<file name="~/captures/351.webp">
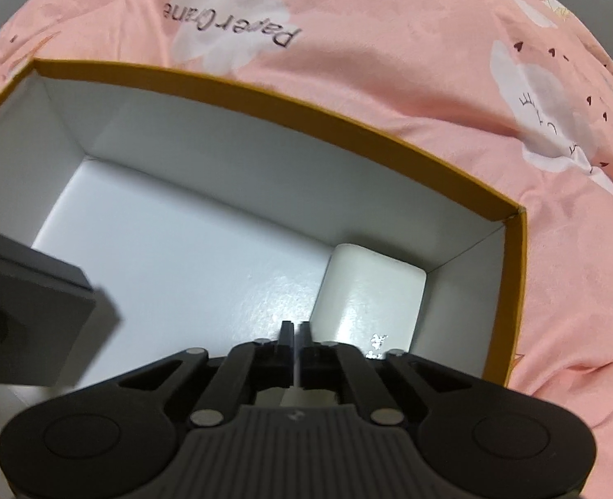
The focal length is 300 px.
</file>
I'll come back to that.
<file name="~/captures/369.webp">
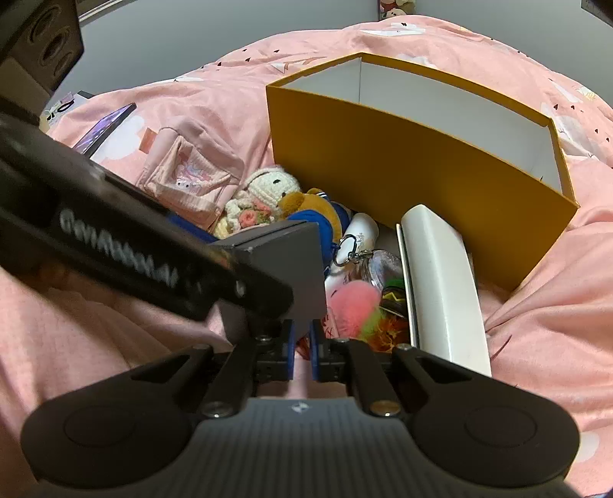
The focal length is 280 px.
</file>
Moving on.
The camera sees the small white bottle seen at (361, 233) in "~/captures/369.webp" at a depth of 0.243 metres.
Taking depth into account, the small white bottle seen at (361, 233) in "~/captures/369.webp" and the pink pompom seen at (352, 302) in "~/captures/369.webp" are 0.069 metres apart.
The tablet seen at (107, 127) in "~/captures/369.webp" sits 0.243 metres from the camera.
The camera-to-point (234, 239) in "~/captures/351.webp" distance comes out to 0.171 metres.
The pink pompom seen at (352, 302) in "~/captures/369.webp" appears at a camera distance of 0.202 metres.
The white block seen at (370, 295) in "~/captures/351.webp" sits 0.146 metres from the camera.
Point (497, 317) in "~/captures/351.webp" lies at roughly 0.088 metres from the camera.
